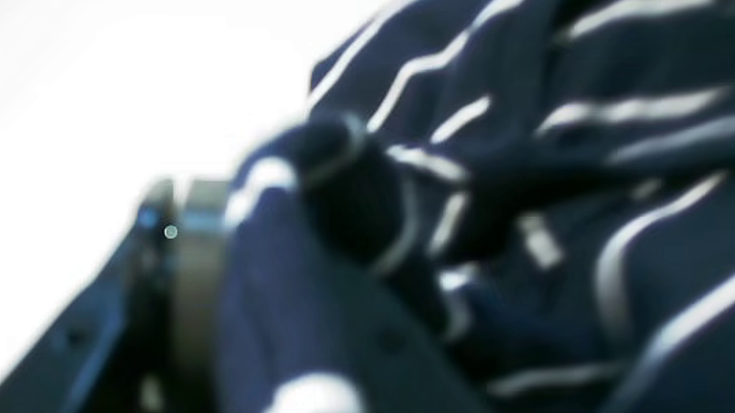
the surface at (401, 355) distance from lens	8.1cm
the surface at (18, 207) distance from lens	30.5cm
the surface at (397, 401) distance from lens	7.3cm
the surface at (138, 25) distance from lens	34.9cm
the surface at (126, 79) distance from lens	33.1cm
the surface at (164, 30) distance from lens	34.2cm
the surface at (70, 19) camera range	36.8cm
